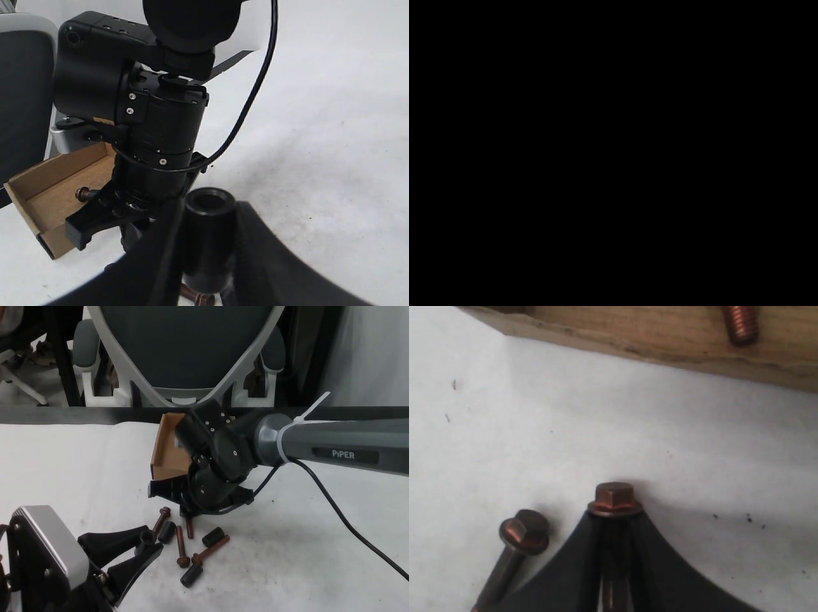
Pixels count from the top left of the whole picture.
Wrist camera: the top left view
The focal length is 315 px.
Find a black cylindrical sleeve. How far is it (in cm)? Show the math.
Position in the image: (208, 221)
Opposite edges: (208, 293), (211, 188)
Size in pixels = √((211 − 208)² + (293 − 188)²) = 105 px
True size ≈ 3.7 cm
Depth = focal length × true size / size in pixels = 315 × 3.7 / 105 = 11.1 cm
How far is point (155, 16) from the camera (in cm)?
20.2
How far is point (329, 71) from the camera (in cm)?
64.7
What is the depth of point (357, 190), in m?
0.350
